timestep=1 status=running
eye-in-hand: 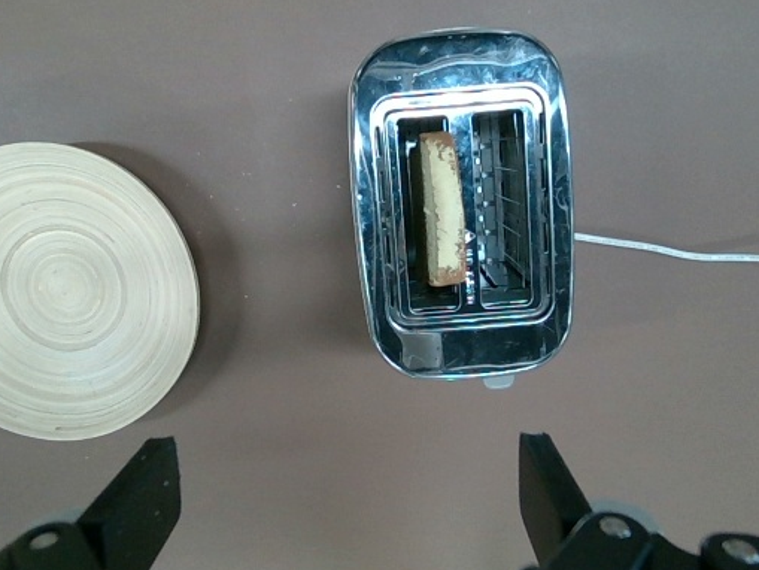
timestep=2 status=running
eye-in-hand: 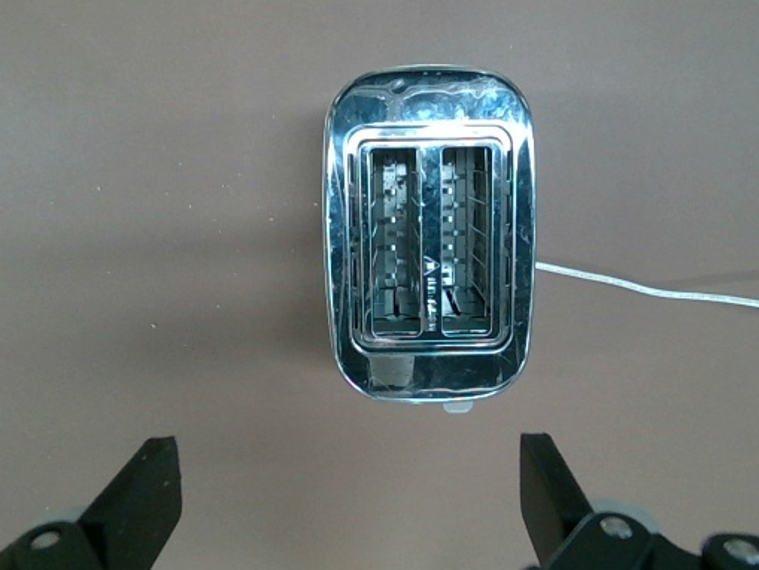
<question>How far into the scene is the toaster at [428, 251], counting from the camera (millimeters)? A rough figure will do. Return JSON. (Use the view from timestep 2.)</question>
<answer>{"estimate_mm": 424}</answer>
